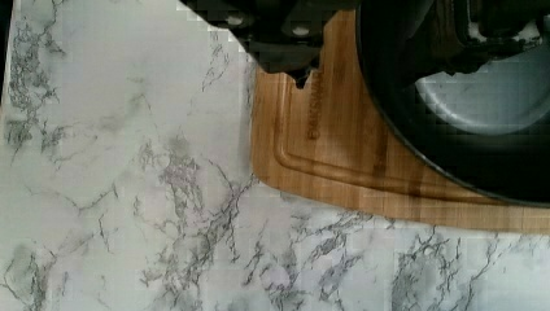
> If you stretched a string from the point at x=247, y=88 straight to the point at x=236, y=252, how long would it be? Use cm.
About 11 cm apart.
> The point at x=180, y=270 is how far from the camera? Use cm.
About 28 cm.
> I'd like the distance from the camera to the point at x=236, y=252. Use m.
I'd estimate 0.27 m.
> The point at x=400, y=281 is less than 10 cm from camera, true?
no
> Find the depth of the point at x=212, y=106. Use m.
Close to 0.28 m.
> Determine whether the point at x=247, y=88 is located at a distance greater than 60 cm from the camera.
no
